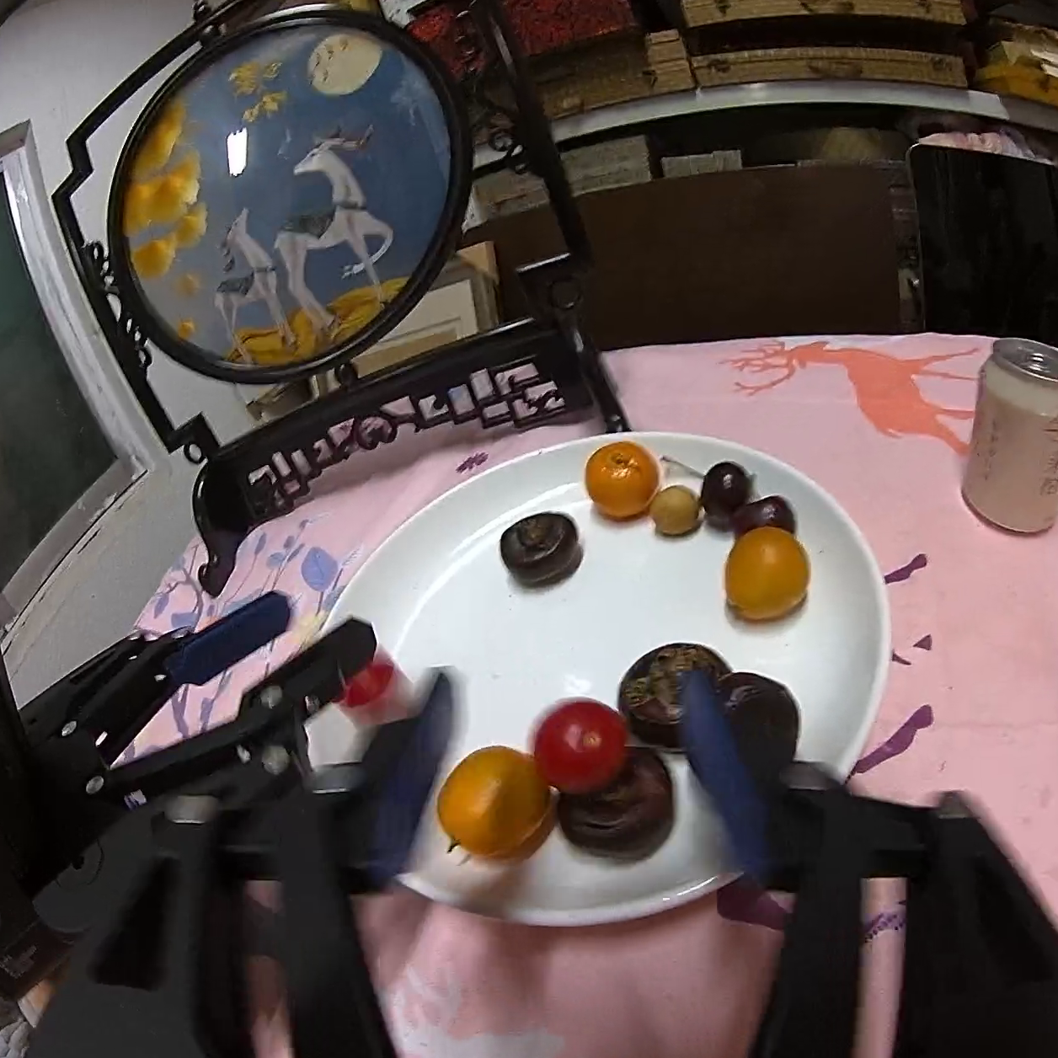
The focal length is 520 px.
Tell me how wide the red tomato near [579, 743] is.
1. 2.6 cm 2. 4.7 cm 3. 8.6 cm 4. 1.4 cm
1.
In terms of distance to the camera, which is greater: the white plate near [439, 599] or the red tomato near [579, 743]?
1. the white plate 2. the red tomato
1.
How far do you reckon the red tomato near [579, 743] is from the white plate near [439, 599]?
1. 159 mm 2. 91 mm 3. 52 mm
1.
